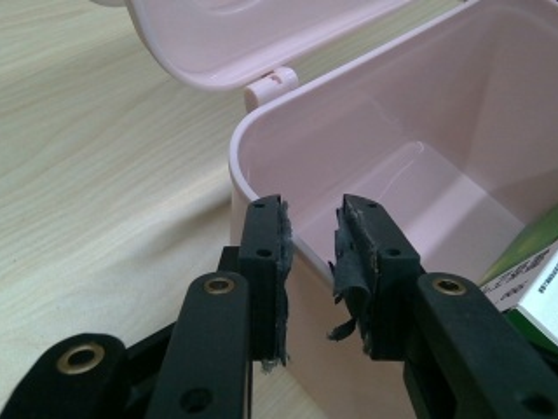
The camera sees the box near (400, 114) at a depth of 10 inches.
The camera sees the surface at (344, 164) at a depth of 10 inches.
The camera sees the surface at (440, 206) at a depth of 11 inches.
